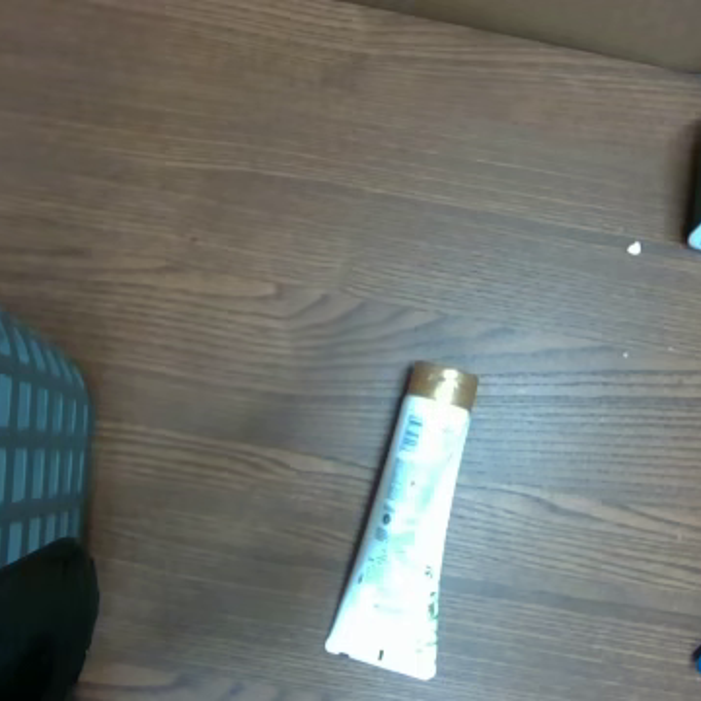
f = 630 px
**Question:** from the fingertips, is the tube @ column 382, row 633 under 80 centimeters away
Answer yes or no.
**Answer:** Yes

